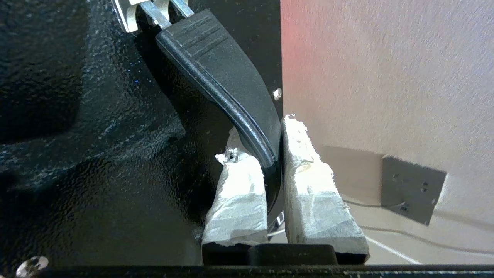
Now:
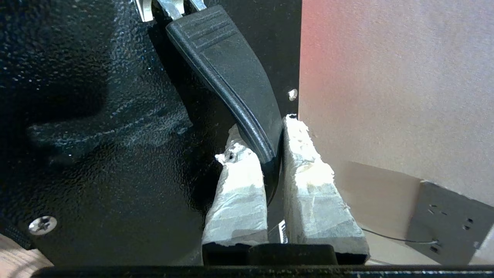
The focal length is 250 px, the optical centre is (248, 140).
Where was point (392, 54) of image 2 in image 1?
[337, 55]
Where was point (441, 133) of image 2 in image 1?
[390, 117]
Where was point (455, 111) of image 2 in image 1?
[397, 99]
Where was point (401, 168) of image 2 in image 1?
[365, 147]
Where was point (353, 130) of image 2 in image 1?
[319, 120]
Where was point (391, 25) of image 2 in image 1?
[331, 31]
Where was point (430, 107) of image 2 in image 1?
[377, 96]
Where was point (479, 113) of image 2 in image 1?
[415, 99]
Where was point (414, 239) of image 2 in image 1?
[387, 203]
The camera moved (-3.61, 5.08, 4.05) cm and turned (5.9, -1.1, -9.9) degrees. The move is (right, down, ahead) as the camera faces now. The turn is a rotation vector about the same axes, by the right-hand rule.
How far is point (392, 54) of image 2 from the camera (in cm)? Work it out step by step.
In image 1: (337, 55)
Lens distortion: small
Corrected for the turn = (337, 55) rotated by (-5.9, 1.1, 9.9) degrees = (351, 99)
Disparity in y = 99 − 54 = 45 px
Pixels from centre = 99 − 140 = -41 px
Depth = (focal length × move down − pixels from centre × move ahead) / disparity = (250 × 5.08 − (-41) × 4.05) / 45 = (1270 − (-166.05)) / 45 = 1436.05 / 45 = 31.9 cm
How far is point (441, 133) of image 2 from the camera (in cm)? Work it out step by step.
In image 1: (390, 117)
Lens distortion: small
Corrected for the turn = (390, 117) rotated by (-5.9, 1.1, 9.9) degrees = (396, 168)
Disparity in x = 396 − 441 = -45 px
Pixels from centre = 396 − 248 = 148 px
Depth = (focal length × move right − pixels from centre × move ahead) / disparity = (250 × (-3.61) − 148 × 4.05) / (-45) = (-902.5 − 599.4) / (-45) = -1501.9 / (-45) = 33.4 cm
